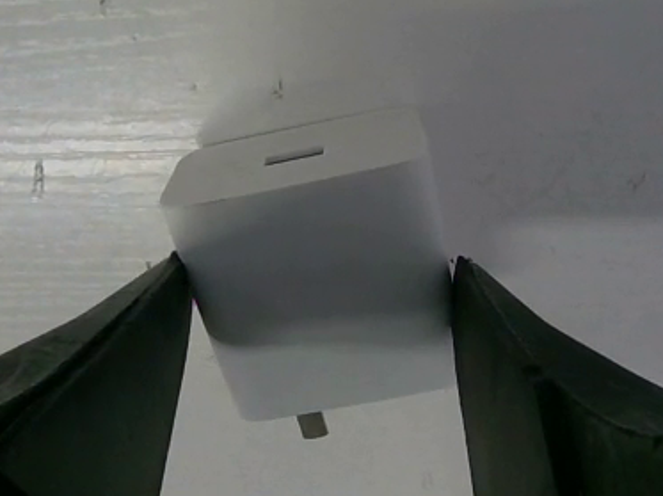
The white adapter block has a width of 5.0cm.
